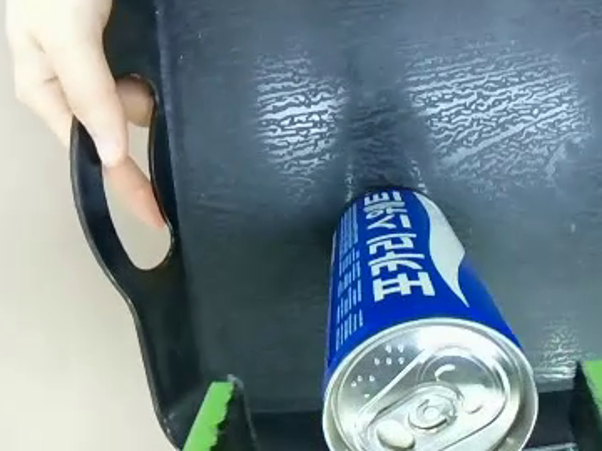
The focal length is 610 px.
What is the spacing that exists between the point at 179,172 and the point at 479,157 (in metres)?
0.15

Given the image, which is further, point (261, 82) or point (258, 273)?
point (258, 273)

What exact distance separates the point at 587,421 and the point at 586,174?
20.0cm

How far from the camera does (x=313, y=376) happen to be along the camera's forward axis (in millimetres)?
323

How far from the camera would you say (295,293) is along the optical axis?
31.1 cm

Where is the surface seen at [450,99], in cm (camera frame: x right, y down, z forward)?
(7.1, -6.1, 28.1)

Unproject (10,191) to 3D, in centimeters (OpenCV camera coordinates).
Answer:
(-24.2, -2.8, 46.4)

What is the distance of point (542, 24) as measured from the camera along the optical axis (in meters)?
0.27

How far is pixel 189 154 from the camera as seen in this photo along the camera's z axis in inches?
11.72

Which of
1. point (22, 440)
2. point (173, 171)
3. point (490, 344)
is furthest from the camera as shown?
point (22, 440)

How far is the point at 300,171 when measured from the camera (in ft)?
0.97

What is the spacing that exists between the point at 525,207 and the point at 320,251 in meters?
0.11

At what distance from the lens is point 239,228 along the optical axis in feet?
1.00

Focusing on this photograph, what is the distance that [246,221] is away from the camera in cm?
30.4

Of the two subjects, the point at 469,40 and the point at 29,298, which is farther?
the point at 29,298

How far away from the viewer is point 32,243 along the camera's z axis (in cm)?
47.4

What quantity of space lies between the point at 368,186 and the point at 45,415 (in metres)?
0.40

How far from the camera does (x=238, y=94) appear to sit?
0.29 m

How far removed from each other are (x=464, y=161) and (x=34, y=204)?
1.139 ft

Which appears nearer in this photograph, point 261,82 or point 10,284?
point 261,82

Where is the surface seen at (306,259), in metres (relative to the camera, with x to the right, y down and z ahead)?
(0.003, 0.017, 0.306)

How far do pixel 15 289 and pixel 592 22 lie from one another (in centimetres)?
47.6

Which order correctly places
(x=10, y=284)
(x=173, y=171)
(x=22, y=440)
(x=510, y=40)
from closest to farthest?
1. (x=510, y=40)
2. (x=173, y=171)
3. (x=10, y=284)
4. (x=22, y=440)
